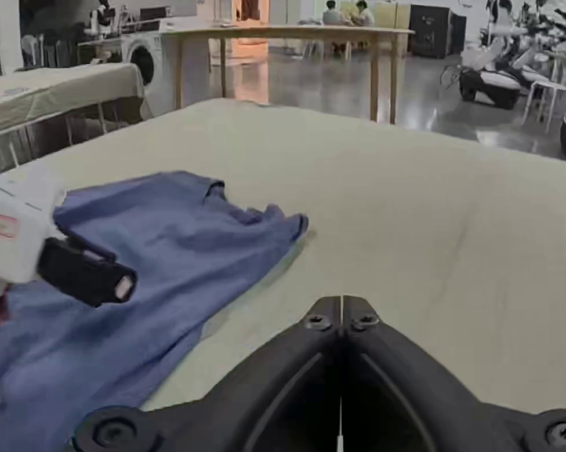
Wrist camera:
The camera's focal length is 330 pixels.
Q1. Looking at this photo, what's the depth of point (160, 129)?
A1. 97.1 cm.

Q2. Report the depth difference of point (402, 171) with respect to point (261, 289).
A2. 26.0 cm.

Q3. How far away does point (534, 287) sit from the point where this was shot?
A3. 34.2 cm.

Q4. Point (94, 18) closer than point (224, 324)?
A4. No.

Q5. the depth at point (106, 4)?
A5. 440.3 cm.

Q6. Taking depth into account, what's the distance between point (261, 289) and point (224, 324)?
A6. 6.5 cm.

